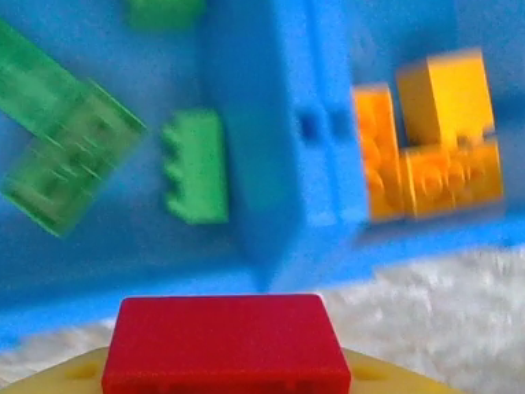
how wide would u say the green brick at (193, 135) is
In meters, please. I'd put it at 0.027 meters.
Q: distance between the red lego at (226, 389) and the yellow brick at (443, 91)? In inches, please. That's roughly 9.6 inches.
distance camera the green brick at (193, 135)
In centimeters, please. Its depth is about 23.8 centimeters.
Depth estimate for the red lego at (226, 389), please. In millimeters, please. Its depth is about 62 millimeters.
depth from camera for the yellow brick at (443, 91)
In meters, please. 0.268 meters.
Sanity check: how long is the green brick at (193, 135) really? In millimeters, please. close to 50 millimeters
